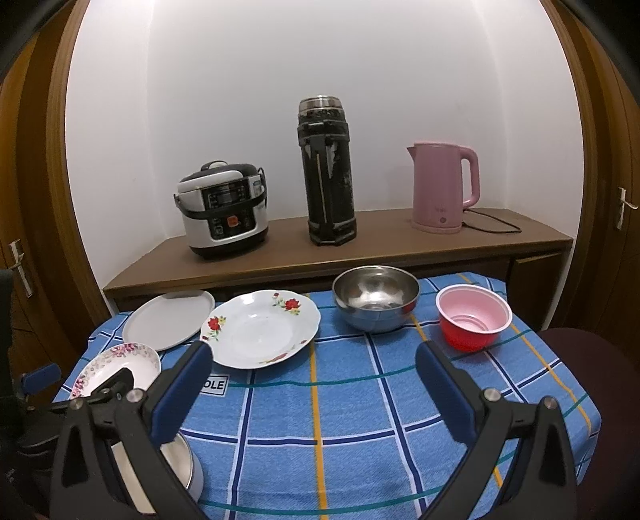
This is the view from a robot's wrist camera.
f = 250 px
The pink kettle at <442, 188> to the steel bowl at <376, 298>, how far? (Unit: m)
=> I get 0.356 meters.
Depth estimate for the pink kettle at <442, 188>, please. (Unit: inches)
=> Around 20.2 inches.
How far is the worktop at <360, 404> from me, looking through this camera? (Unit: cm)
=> Maybe 23.4 centimeters.
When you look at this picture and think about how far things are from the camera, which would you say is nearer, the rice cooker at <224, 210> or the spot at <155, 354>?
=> Should be the spot at <155, 354>.
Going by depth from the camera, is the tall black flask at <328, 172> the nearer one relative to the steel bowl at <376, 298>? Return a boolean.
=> false
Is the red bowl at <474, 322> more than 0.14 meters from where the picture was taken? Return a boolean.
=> true
